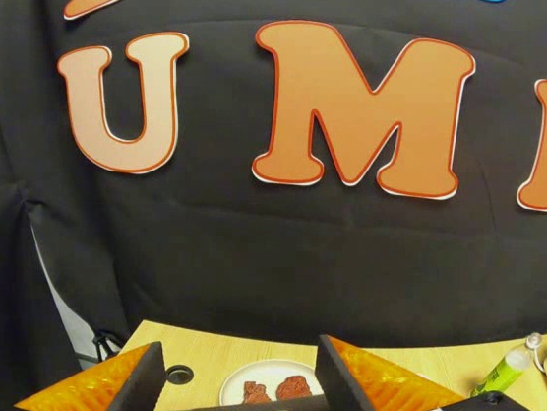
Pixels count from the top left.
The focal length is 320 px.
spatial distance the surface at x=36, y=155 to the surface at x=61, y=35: 36 centimeters.
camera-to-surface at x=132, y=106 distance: 54 centimeters.
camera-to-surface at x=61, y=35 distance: 49 centimeters.
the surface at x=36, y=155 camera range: 63 centimeters.
